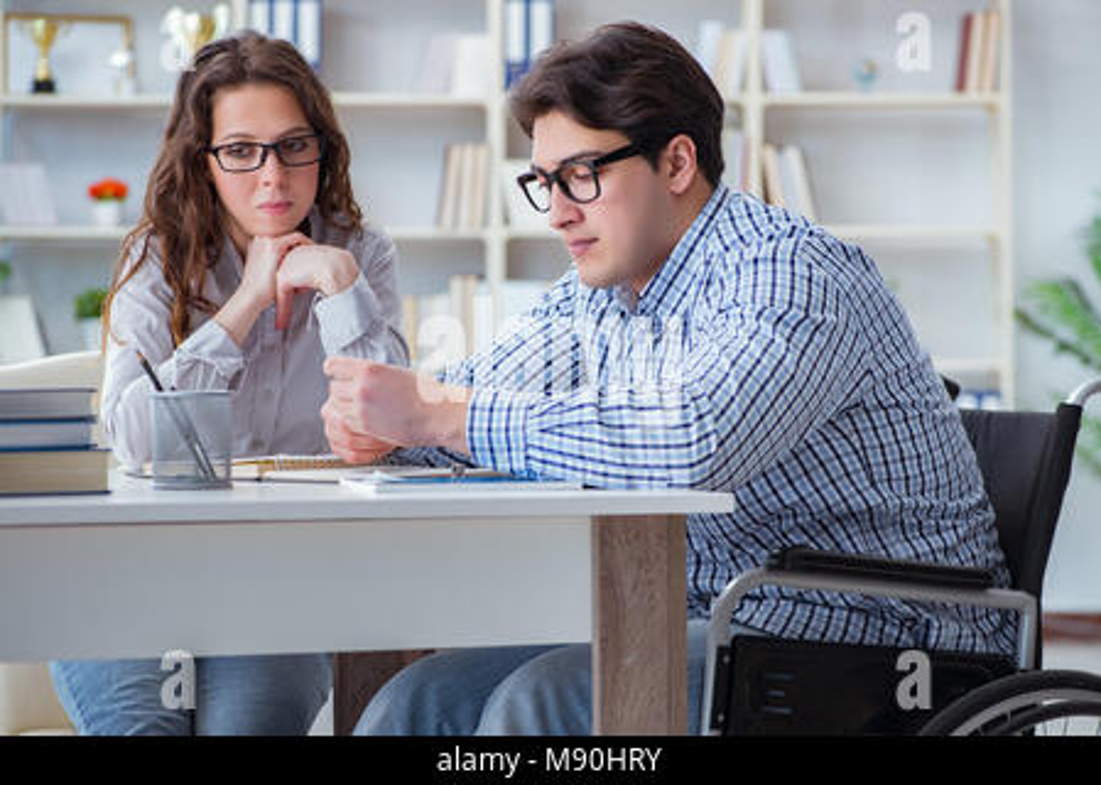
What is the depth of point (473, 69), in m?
8.543
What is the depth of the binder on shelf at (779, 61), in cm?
859.8
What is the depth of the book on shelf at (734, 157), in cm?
852.9
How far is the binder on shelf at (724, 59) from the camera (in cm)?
854.3
